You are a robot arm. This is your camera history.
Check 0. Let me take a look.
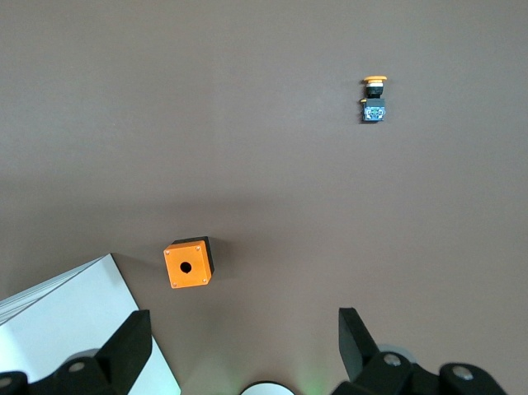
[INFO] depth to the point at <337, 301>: 66 cm
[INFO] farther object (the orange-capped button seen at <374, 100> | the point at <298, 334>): the point at <298, 334>
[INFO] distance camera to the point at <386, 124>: 59 cm
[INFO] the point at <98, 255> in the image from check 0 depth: 67 cm
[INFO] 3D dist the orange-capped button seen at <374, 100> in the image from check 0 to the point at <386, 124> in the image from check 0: 6 cm
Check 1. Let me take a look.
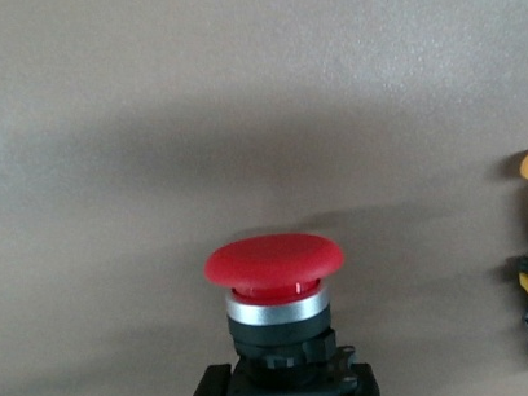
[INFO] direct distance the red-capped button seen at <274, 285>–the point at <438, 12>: 10 cm
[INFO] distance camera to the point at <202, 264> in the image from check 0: 59 cm
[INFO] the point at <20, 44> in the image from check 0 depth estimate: 60 cm
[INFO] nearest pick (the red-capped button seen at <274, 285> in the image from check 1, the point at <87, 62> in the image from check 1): the red-capped button seen at <274, 285> in the image from check 1
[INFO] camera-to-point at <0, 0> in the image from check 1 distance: 17 cm
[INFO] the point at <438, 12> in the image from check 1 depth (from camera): 15 cm
